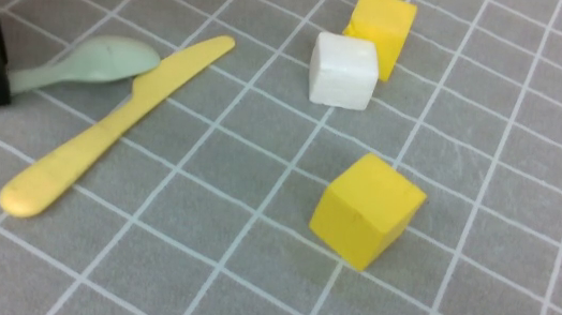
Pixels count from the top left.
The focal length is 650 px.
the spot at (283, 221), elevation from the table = 0 mm.
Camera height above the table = 265 mm.
